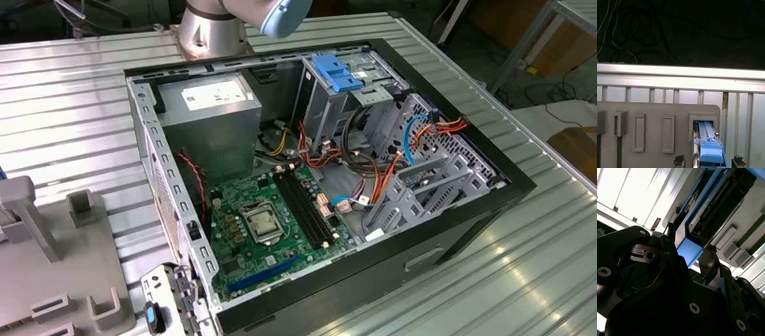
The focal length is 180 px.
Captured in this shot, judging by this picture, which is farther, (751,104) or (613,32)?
(613,32)

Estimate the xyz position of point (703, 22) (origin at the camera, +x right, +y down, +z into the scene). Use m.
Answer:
(0.143, -0.383, 1.112)

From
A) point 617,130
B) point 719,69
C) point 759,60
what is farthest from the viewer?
point 759,60

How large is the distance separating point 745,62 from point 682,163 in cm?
105.5

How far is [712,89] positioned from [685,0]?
99.5 cm

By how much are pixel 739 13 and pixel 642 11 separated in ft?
1.99

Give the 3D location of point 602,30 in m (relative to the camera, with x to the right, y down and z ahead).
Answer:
(-0.506, -0.347, 1.190)

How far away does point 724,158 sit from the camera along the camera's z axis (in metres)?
0.13

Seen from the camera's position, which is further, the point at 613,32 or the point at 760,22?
the point at 613,32

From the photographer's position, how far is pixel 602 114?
0.28m

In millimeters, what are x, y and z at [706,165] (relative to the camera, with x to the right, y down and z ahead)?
(19, 60, 127)

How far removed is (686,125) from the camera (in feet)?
0.91

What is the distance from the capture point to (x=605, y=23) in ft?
3.90

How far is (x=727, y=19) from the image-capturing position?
3.606ft

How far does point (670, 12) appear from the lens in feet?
3.73

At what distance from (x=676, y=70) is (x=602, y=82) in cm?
12.5

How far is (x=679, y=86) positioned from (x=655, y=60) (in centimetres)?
87.9

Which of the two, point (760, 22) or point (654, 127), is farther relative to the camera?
point (760, 22)

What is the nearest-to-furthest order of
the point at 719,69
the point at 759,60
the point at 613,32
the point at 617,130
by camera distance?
the point at 617,130
the point at 719,69
the point at 759,60
the point at 613,32

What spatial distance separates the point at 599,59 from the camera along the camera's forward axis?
118.4cm

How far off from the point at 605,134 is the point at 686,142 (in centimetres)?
13.0

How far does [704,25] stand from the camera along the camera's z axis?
111.2cm

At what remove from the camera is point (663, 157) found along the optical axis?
27.7 cm
